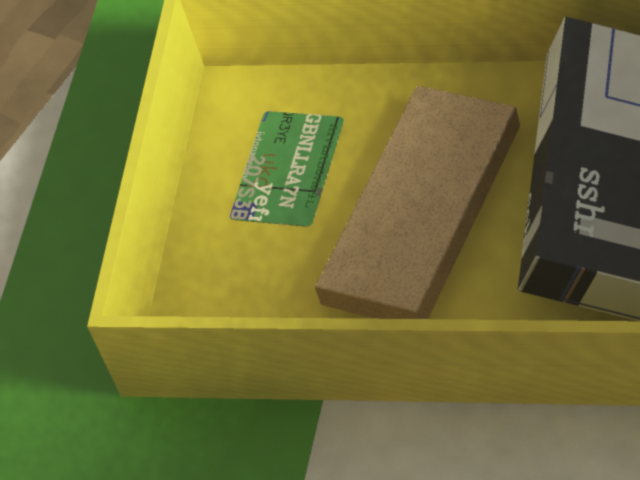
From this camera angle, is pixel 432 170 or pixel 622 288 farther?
pixel 432 170

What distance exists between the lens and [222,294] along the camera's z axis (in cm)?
158.1

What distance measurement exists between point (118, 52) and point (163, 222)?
162 mm

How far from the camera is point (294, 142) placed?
1.640 metres

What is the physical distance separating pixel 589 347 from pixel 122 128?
391 mm

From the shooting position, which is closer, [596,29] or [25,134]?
[596,29]

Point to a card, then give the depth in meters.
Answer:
[287, 168], 1.628 meters

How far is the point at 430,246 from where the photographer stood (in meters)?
1.545

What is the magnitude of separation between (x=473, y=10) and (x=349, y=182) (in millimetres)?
131

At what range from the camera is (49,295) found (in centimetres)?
161.2

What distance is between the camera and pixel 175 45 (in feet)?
5.359

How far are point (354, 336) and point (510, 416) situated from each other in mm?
106

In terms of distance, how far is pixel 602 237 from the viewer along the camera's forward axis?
147.9 centimetres

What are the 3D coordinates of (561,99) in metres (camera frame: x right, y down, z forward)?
(0.142, -0.082, 1.526)

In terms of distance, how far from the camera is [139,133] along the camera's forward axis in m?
1.575

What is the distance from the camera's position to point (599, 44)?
5.103ft

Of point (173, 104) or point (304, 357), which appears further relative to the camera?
point (173, 104)

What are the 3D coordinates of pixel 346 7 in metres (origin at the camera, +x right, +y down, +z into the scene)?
(0.017, -0.145, 1.624)
